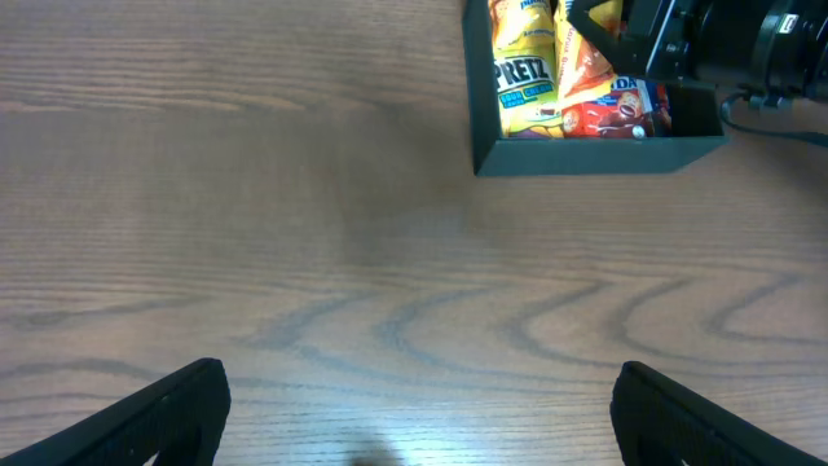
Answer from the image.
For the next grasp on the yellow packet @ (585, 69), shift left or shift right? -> right
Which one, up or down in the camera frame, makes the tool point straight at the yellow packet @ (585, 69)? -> up
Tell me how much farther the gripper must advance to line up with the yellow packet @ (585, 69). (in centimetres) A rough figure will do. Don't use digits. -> thirty-two centimetres
